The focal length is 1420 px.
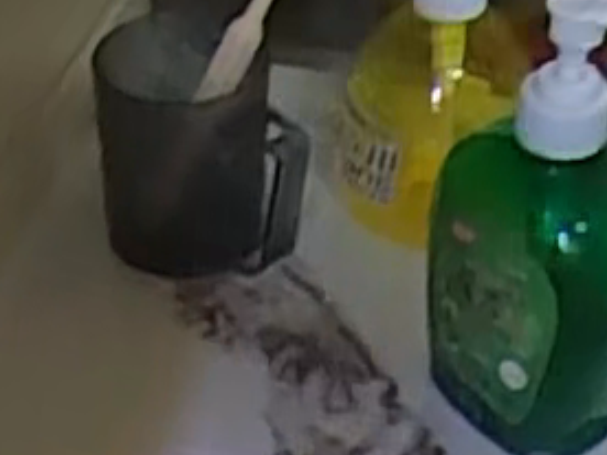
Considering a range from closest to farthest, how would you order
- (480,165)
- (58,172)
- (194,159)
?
(480,165) < (194,159) < (58,172)

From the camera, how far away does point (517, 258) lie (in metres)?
0.522

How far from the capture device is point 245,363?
615 millimetres

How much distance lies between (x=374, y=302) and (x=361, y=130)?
90mm

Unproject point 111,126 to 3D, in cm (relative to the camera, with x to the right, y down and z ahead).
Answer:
(-8.5, -4.5, 62.8)

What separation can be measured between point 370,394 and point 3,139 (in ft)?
0.739

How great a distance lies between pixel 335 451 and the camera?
1.897 feet

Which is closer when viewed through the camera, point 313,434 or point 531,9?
point 313,434

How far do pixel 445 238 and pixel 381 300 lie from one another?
0.478ft

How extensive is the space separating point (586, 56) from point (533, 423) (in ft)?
0.497

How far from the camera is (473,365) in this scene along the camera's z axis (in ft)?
1.863

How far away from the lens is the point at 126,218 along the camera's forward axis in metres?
0.650

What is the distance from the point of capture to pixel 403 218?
0.680 m

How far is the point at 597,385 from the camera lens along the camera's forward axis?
21.89 inches

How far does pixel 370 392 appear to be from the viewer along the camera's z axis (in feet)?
1.983

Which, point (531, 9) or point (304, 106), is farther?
point (304, 106)

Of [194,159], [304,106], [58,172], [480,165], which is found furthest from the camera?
[304,106]

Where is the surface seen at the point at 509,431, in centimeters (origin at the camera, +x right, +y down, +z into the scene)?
(8.0, 8.0, 57.3)

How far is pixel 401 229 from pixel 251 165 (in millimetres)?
90

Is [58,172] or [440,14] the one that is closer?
[440,14]

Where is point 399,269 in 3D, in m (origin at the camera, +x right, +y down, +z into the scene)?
(0.045, 0.020, 0.685)

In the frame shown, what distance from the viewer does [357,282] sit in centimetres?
68.8

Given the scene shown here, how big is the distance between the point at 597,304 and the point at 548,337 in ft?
0.068
